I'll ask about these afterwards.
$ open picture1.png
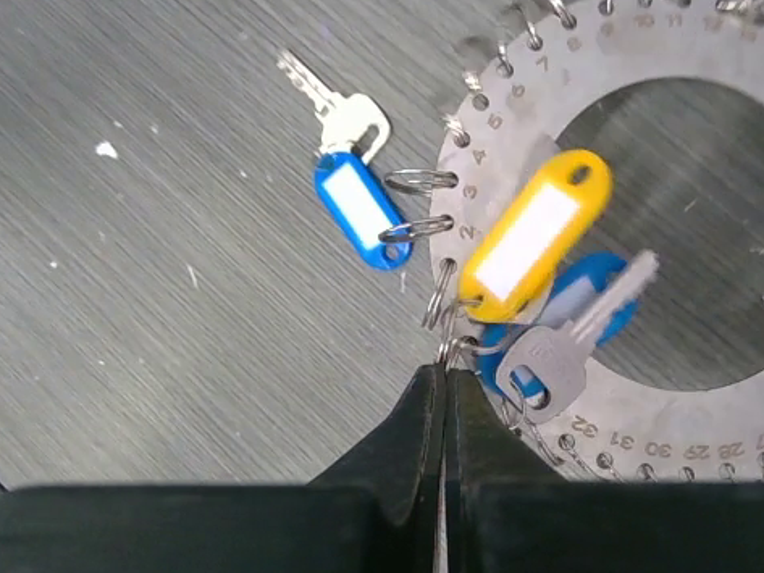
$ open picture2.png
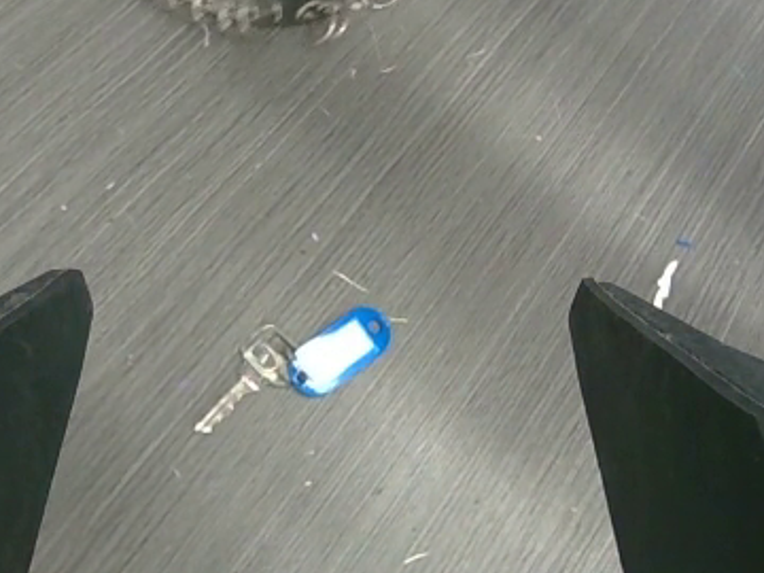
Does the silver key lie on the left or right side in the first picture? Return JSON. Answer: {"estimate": "right"}
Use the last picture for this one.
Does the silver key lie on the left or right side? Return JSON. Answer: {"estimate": "left"}
